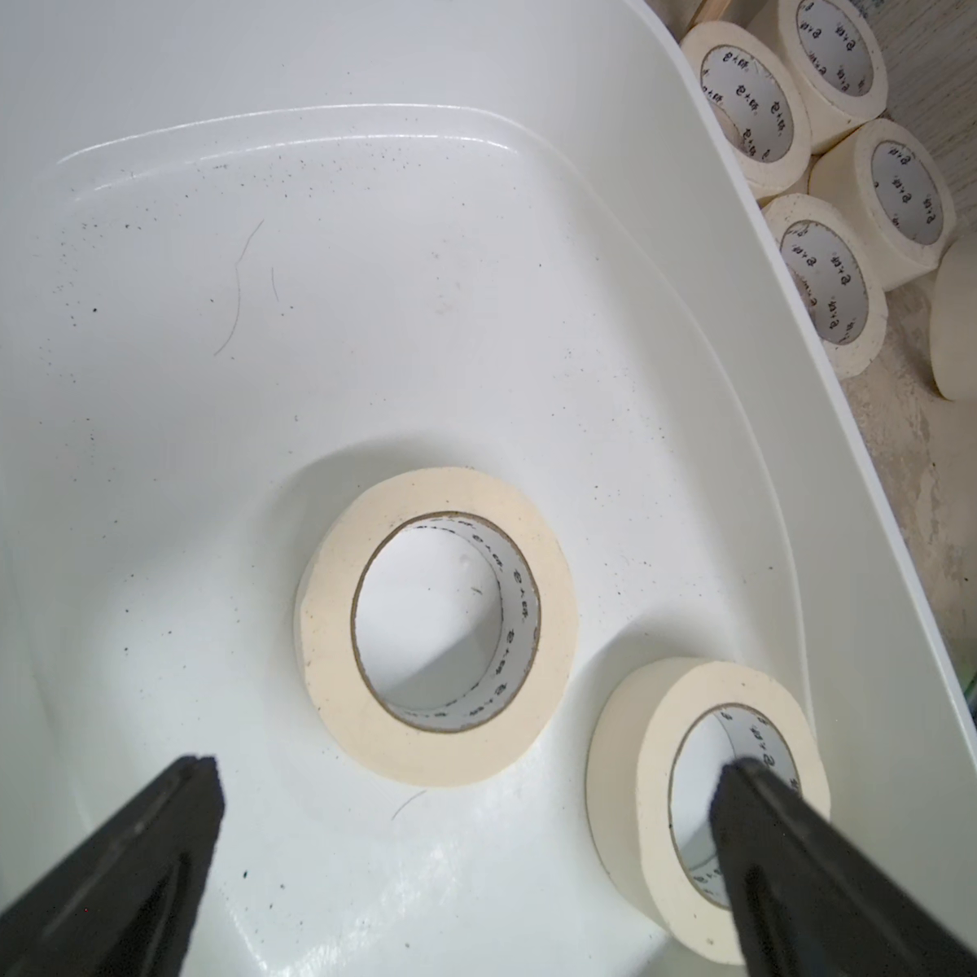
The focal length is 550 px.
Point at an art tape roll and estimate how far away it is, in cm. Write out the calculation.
Location: (452, 744)
Opposite edges: (295, 627), (576, 627)
Apparent size = 576 - 295 = 281 px
Physical size ≈ 11.2 cm
Depth = focal length × physical size / apparent size = 550 × 11.2 / 281 = 21.9 cm
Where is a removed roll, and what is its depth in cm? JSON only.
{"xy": [843, 296], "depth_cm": 38.3}
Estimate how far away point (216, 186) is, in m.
0.24
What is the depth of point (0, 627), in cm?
18.8
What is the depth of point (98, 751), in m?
0.19
